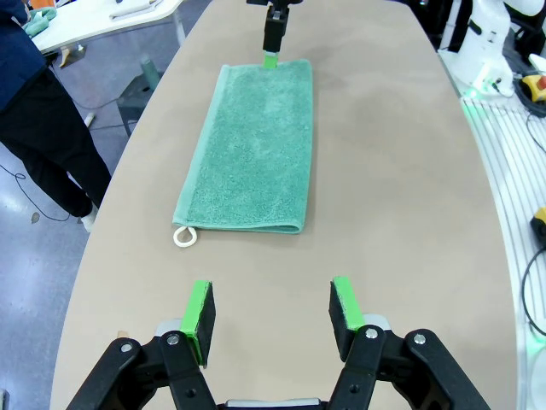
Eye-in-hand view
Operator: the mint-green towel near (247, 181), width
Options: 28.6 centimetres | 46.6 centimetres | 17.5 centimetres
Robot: 17.5 centimetres
